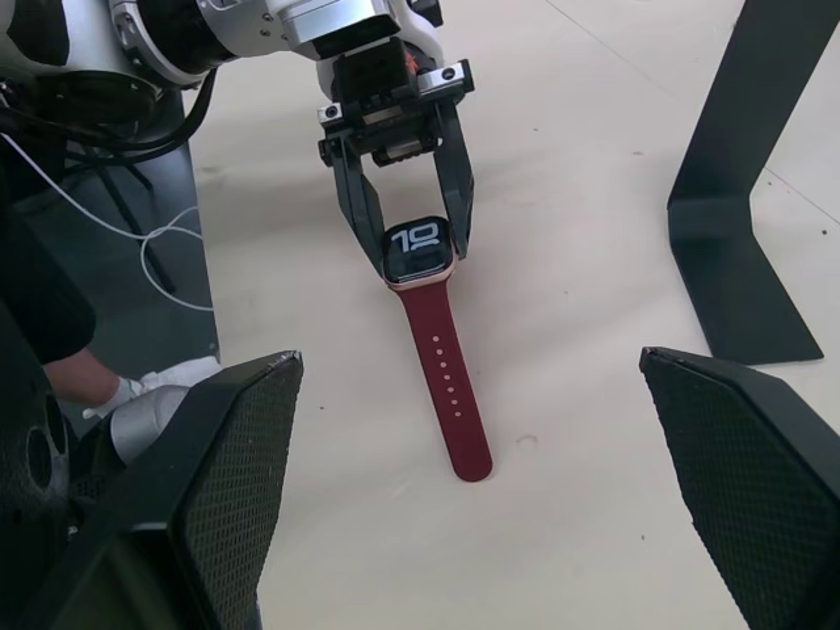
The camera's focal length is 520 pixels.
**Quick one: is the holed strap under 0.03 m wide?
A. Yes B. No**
A. Yes

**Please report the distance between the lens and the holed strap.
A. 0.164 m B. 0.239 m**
B. 0.239 m

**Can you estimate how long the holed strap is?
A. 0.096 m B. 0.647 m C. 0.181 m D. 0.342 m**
A. 0.096 m

